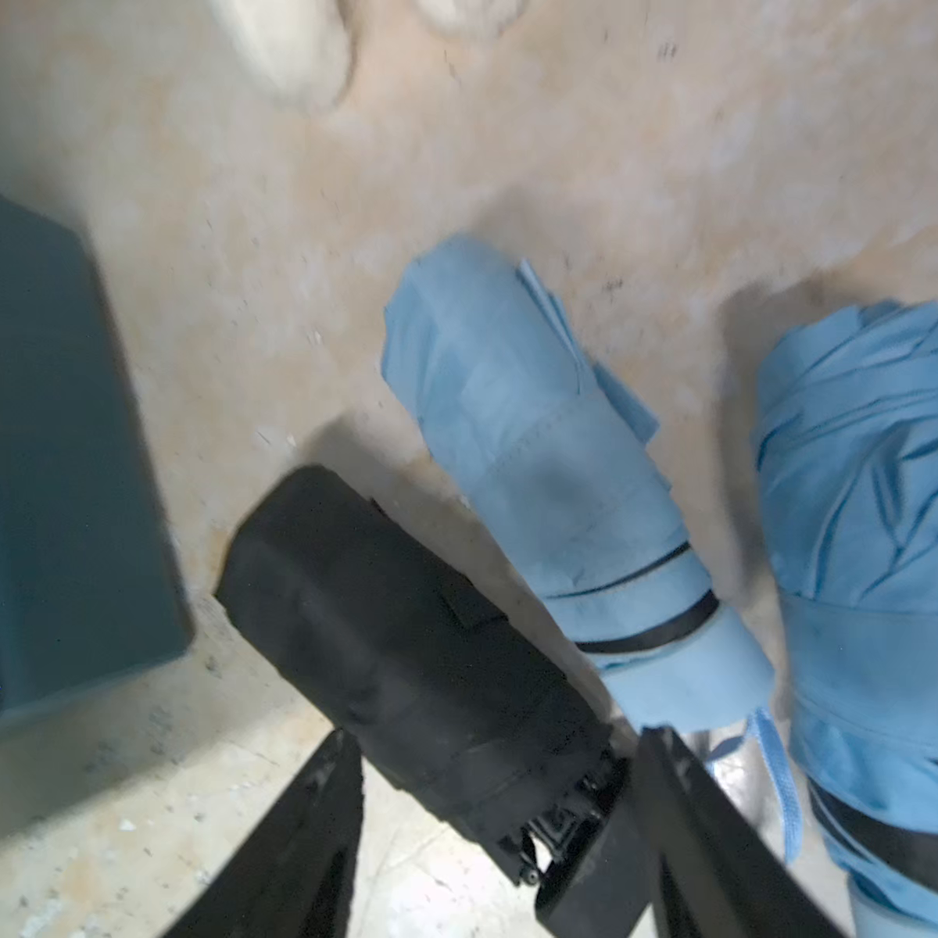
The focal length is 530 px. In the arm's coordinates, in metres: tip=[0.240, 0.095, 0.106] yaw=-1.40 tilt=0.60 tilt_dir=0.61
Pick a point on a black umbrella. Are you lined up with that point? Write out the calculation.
Black umbrella: at (409, 649)
Spot straight below the gripper: (561, 625)
Gap right in the image ≈ -0.043 m
Gap up in the image ≈ -0.002 m
Image right, in the arm's axes = (cos(yaw), sin(yaw)) = (cos(-1.40), sin(-1.40)) = (0.170, -0.985)
Image up, in the arm's axes = (-sin(yaw), cos(yaw)) = (0.985, 0.170)
Move = gap right × image right + gap up × image up = -0.043 × (0.170, -0.985) + (-0.002) × (0.985, 0.170) = (-0.009, 0.042) m
New position = tip + move = (0.240, 0.095) + (-0.009, 0.042) = (0.231, 0.137) m
Distance to move = √((-0.009)² + 0.042²) = 0.043 m
Lined up (within 0.02 m)? 0.043 ≥ 0.02, so no
